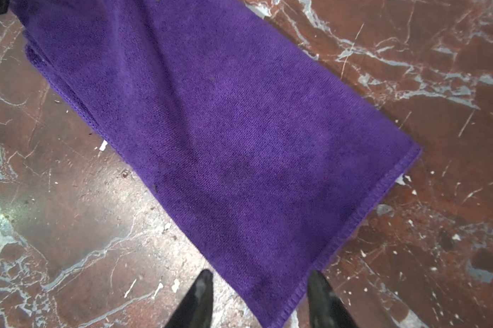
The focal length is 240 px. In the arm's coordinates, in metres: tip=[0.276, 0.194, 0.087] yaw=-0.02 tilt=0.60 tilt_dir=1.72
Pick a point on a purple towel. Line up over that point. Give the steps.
Purple towel: pixel (267, 157)
Spot straight below the gripper: (267, 236)
Gap right in the image: about 0.001 m
Gap up in the image: about 0.050 m
Image right, in the arm's axes = (cos(yaw), sin(yaw)) = (cos(-0.02), sin(-0.02)) = (1.000, -0.020)
Image up, in the arm's axes = (-sin(yaw), cos(yaw)) = (0.020, 1.000)
Move = gap right * image right + gap up * image up = 0.001 * (1.000, -0.020) + 0.050 * (0.020, 1.000) = (0.002, 0.050) m
Goal = tip + move = (0.276, 0.194) + (0.002, 0.050) = (0.278, 0.244) m
Length of the move = sqrt(0.002^2 + 0.050^2) = 0.050 m
Already lined up (within 0.02 m)? 0.050 >= 0.02, so no
